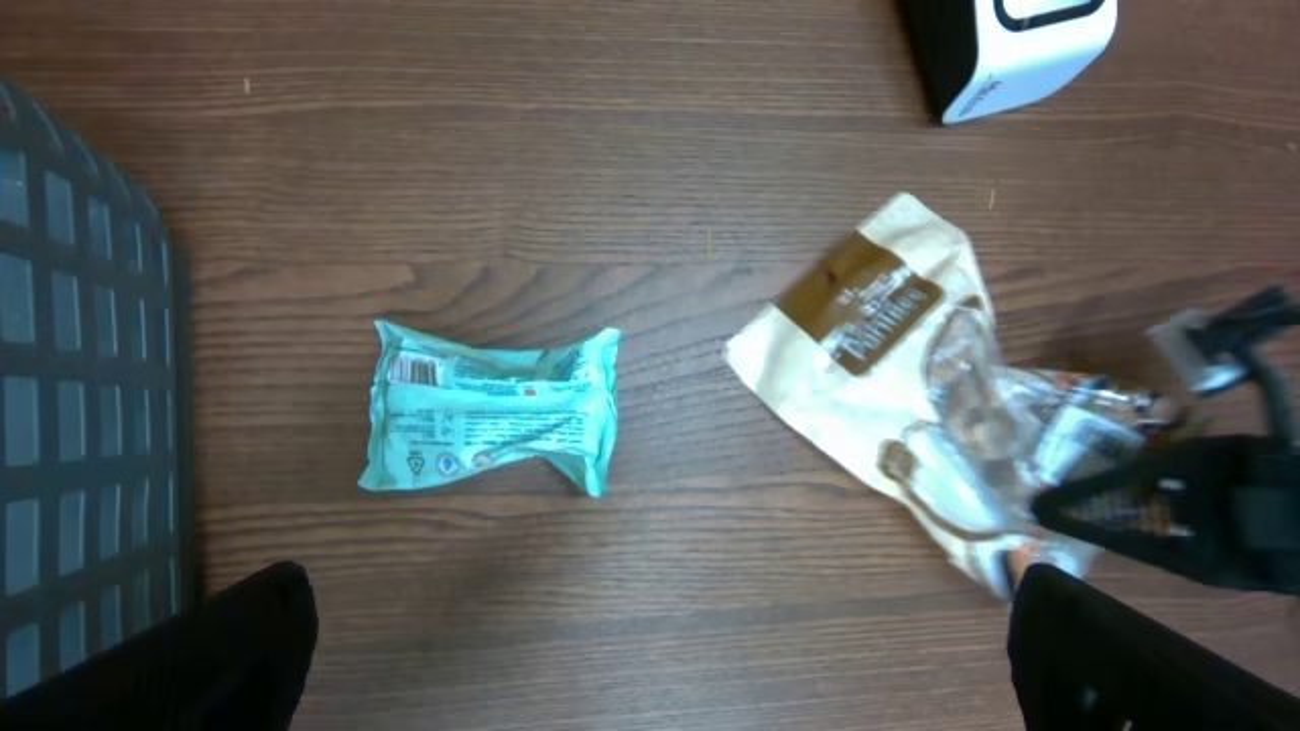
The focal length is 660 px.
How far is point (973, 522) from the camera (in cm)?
37.8
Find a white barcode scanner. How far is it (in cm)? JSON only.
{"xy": [1004, 49], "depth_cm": 34.7}
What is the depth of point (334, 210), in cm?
34.6
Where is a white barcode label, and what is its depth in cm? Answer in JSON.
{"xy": [413, 368], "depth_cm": 32.1}
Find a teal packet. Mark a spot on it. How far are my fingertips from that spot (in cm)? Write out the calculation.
Where the fingertips would meet: at (647, 601), depth: about 9.5 cm
Teal packet: at (476, 409), depth: about 31.9 cm
Forward = object depth - fingertip depth = 31.9 - 9.5 = 22.4 cm
Right of the fingertips: about -8.5 cm
Down from the fingertips: about -1.4 cm
Distance = sqrt(forward^2 + right^2 + down^2) = sqrt(22.4^2 + (-8.5)^2 + (-1.4)^2) = 24.0 cm
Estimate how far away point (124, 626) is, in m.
0.240
